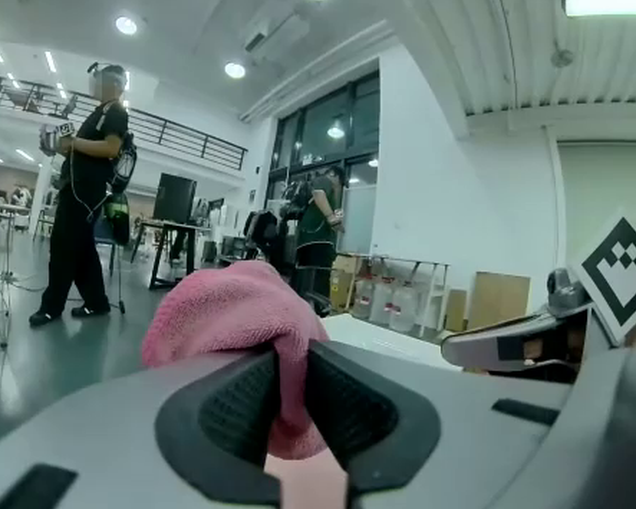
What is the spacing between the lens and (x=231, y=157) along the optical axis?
533.9 centimetres

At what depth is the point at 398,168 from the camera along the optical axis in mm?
3041

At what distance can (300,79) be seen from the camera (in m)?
4.068

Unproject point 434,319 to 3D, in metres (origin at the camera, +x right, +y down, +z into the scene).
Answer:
(1.412, 0.798, 2.509)

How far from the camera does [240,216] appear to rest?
18.178 ft

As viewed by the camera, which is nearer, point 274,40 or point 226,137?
point 274,40

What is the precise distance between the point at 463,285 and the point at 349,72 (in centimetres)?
430.3

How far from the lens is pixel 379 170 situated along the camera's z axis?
10.588 ft

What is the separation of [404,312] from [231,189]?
17.265 ft

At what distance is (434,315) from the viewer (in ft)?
8.200

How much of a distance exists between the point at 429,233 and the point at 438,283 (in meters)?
0.679

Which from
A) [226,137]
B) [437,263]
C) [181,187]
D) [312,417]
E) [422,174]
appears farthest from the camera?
[226,137]

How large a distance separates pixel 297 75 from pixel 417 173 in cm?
349.6

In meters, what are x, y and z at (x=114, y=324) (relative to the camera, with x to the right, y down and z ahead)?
(-1.377, 0.519, 1.104)

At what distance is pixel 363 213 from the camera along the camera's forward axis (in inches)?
143.51

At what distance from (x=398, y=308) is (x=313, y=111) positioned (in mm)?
4650

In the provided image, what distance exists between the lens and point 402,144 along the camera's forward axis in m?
2.998

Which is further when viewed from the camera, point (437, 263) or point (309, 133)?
point (309, 133)

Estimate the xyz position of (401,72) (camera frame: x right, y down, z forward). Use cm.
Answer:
(150.2, -300.3, 292.1)

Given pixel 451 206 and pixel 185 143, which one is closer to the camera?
pixel 451 206

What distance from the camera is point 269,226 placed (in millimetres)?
4599

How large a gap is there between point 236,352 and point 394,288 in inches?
102.01

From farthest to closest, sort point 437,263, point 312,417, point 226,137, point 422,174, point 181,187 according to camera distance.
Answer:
point 226,137 → point 422,174 → point 437,263 → point 181,187 → point 312,417
